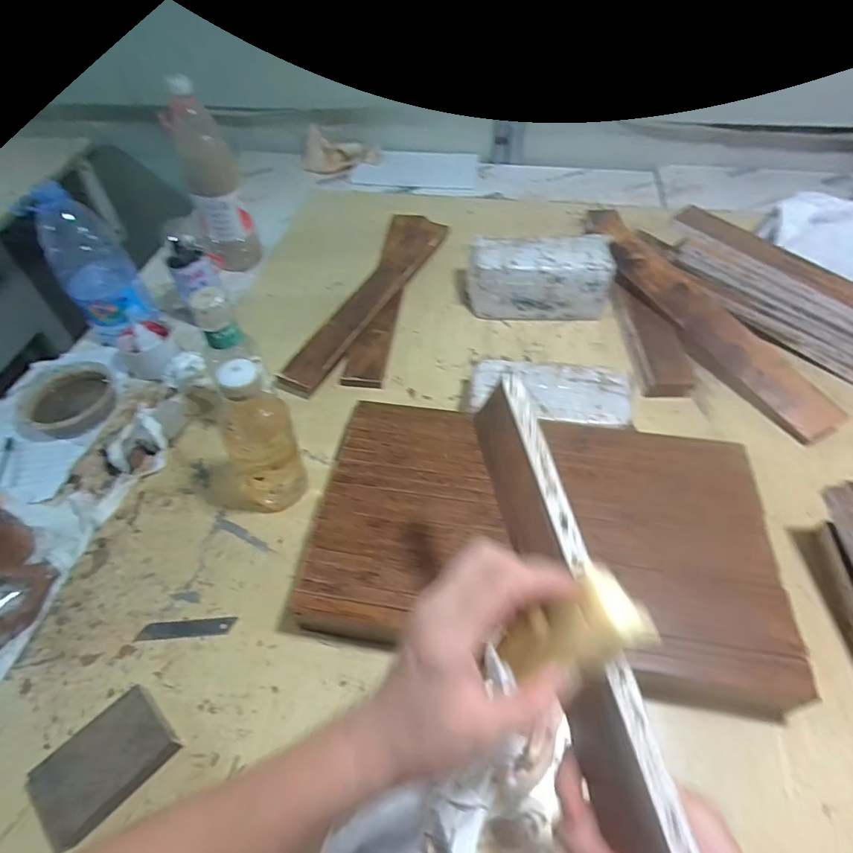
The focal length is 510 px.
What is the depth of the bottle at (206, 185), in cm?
86.7
